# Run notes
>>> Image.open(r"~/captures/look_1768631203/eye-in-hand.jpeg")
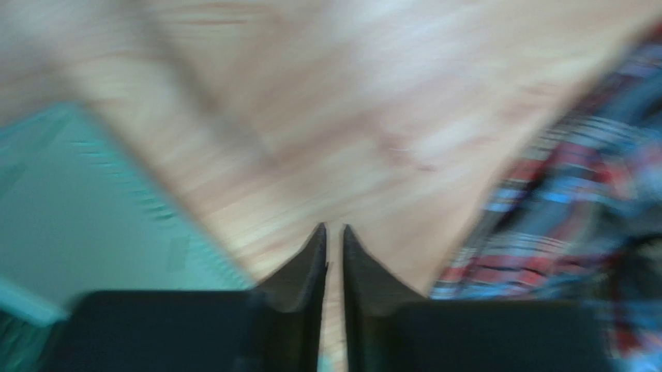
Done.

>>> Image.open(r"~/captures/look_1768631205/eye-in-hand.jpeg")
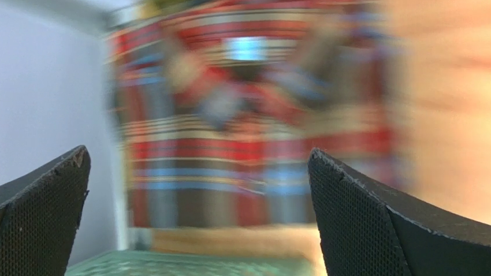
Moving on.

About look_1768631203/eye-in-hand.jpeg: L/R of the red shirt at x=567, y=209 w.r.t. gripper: right
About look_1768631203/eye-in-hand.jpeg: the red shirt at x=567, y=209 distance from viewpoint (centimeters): 28
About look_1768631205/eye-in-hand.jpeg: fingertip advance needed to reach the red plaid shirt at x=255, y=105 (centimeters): 17
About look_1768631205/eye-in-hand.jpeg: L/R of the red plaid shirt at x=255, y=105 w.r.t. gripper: right
